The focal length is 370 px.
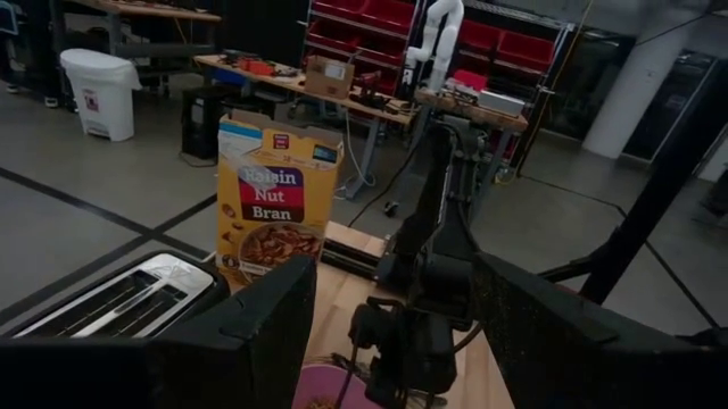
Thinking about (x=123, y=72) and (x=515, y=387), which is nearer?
(x=515, y=387)

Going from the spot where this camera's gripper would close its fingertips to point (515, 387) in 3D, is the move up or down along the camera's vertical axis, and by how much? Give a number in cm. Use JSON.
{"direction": "down", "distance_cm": 2.2}

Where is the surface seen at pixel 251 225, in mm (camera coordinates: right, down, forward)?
(-204, 32, 658)

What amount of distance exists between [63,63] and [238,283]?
3.057m

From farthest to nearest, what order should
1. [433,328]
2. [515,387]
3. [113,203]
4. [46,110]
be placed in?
[46,110], [113,203], [433,328], [515,387]

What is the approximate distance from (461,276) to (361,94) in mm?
2598

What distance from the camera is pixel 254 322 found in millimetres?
65

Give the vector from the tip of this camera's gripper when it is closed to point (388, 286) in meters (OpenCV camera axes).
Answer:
(0.040, 0.158, 0.716)

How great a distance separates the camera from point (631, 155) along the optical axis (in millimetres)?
5453

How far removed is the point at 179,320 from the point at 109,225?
83.08 inches

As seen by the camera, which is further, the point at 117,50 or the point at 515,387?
the point at 117,50

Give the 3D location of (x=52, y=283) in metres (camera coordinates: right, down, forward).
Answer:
(-1.428, 0.346, 1.660)

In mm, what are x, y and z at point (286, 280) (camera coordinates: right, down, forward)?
(-18, 17, 84)

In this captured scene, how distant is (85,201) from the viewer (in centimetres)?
223.6

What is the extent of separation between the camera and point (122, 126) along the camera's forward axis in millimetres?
3015

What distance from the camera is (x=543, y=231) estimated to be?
135.07 inches

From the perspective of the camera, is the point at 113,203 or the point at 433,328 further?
the point at 113,203

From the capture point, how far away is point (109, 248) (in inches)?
76.32

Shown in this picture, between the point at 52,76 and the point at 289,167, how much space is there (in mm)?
3865

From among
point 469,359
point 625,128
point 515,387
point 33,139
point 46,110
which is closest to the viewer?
point 515,387

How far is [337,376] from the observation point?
52.3cm

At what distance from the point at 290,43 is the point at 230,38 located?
683 millimetres

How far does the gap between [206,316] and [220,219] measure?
0.638 meters

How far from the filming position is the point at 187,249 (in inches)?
81.79

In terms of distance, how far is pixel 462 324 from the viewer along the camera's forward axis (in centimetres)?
45.8

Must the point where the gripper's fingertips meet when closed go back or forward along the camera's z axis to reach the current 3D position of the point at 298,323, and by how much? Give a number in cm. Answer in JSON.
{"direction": "back", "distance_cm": 2.3}

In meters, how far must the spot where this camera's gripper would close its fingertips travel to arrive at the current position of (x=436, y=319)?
0.357
